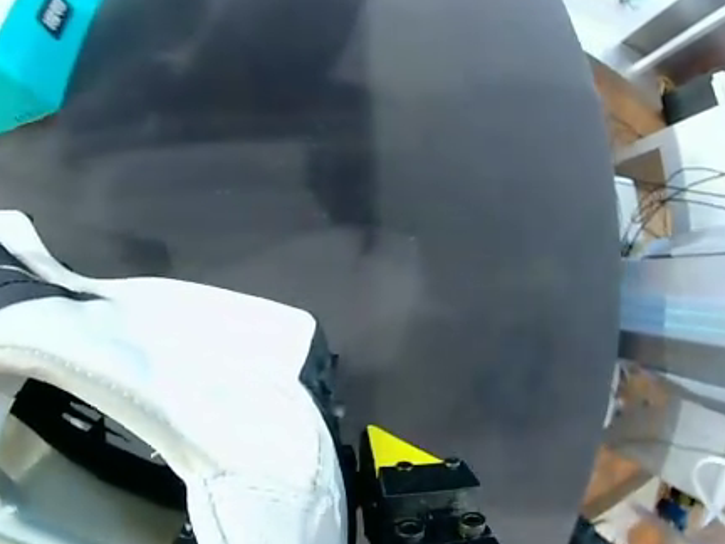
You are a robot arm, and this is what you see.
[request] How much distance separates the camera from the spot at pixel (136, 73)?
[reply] 27.5 centimetres.
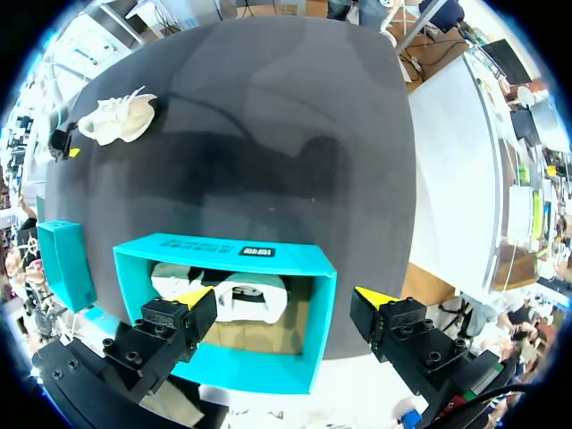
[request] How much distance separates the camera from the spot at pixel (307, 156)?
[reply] 35.2 centimetres.
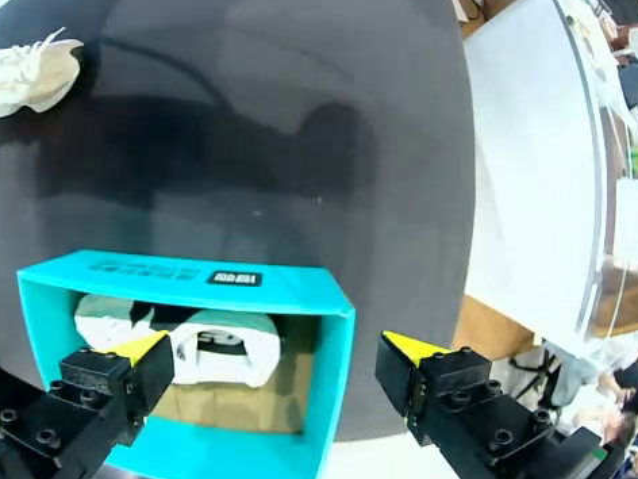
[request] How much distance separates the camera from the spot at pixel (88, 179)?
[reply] 30.8 centimetres.
